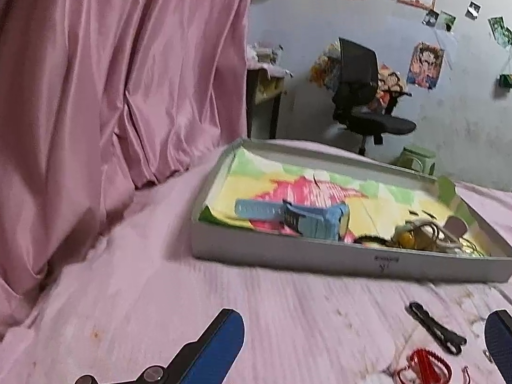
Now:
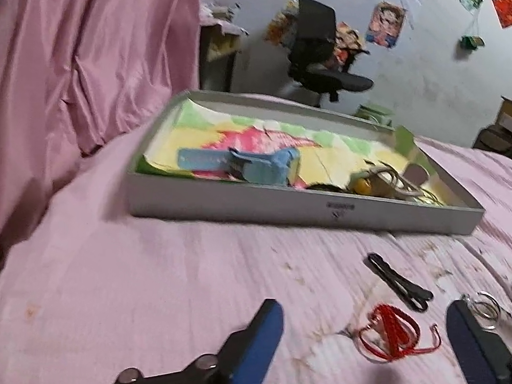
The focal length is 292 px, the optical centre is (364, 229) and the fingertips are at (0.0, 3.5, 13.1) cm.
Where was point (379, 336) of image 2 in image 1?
[415, 376]
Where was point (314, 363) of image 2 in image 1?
out of view
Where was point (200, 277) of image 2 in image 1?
[261, 320]
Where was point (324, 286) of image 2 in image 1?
[370, 331]
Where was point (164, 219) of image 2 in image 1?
[225, 263]
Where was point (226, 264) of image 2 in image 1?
[283, 309]
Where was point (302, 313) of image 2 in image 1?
[350, 354]
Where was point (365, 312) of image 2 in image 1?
[404, 355]
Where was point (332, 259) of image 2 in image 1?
[377, 307]
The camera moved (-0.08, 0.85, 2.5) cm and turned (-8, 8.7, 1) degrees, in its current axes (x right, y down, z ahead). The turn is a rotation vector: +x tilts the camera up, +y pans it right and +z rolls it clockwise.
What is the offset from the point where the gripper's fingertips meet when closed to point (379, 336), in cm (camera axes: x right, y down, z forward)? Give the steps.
Match in image 1: (415, 376)
Lens distortion: too large to triangulate
Depth ≈ 14.4 cm
Right of the camera ≈ 0.8 cm
Down from the camera ≈ 5.6 cm
Offset = (right, down, depth) − fingertips = (0.8, 5.6, 14.4) − (0.0, 3.5, 13.1) = (0.8, 2.1, 1.3) cm
Between the fingers? no
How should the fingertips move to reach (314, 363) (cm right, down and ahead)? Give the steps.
Match in image 1: out of view, so can't triangulate
Depth ≈ 11.3 cm
Right of the camera ≈ -2.1 cm
Down from the camera ≈ 5.7 cm
Offset = (right, down, depth) − fingertips = (-2.1, 5.7, 11.3) − (0.0, 3.5, 13.1) = (-2.1, 2.2, -1.8) cm
Between the fingers? maybe
